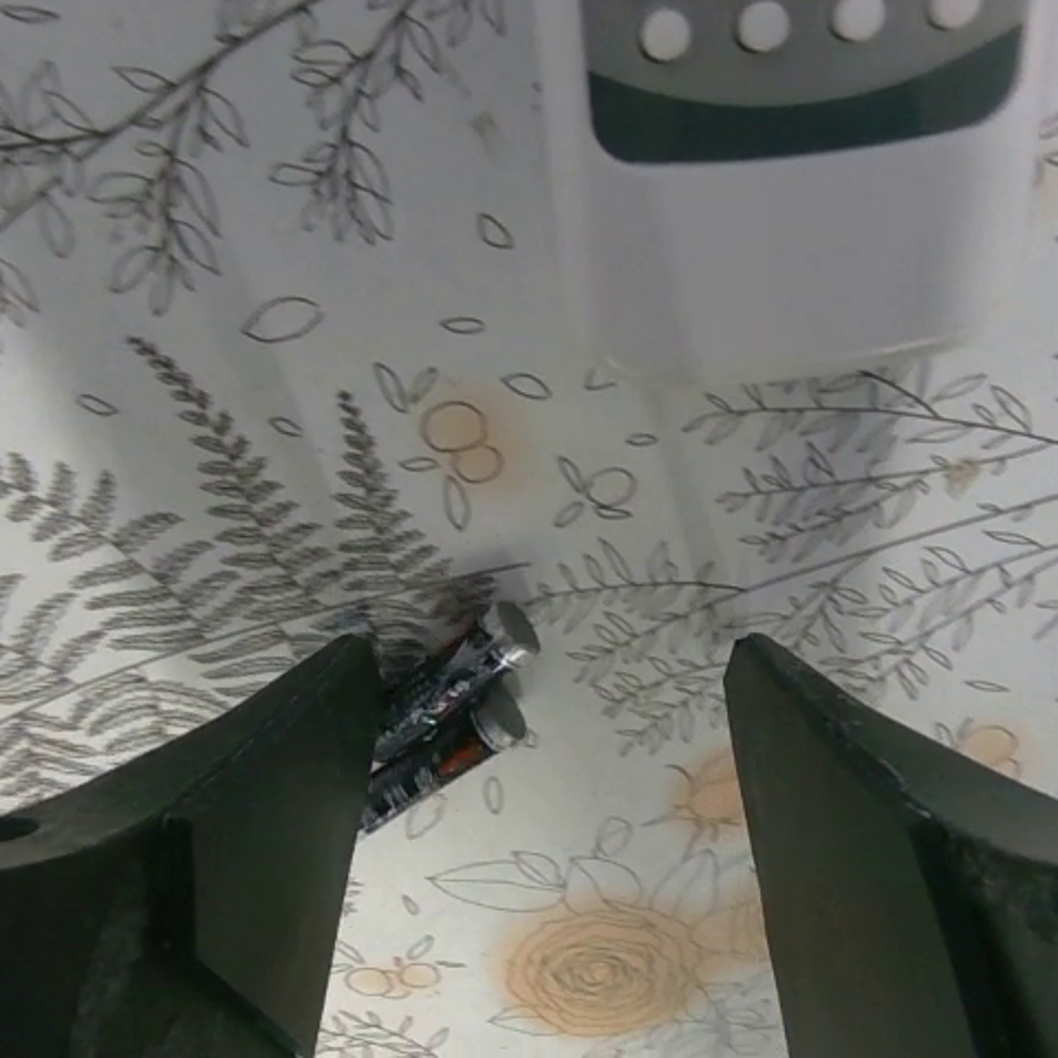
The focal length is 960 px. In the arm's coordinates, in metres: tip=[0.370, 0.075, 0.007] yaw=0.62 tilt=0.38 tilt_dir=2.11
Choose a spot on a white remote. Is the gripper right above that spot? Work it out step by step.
White remote: pixel (790, 137)
Going straight down, the gripper lands at: (549, 640)
Error right in the image ~ 0.027 m
Error up in the image ~ 0.077 m
Image right, in the arm's axes = (cos(yaw), sin(yaw)) = (cos(0.62), sin(0.62)) = (0.814, 0.581)
Image up, in the arm's axes = (-sin(yaw), cos(yaw)) = (-0.581, 0.814)
Move = error right * image right + error up * image up = 0.027 * (0.814, 0.581) + 0.077 * (-0.581, 0.814) = (-0.023, 0.078) m
Goal = tip + move = (0.370, 0.075) + (-0.023, 0.078) = (0.347, 0.153) m
Distance to move = sqrt((-0.023)**2 + 0.078**2) = 0.081 m
Lined up (within 0.02 m)? 0.081 >= 0.02, so no
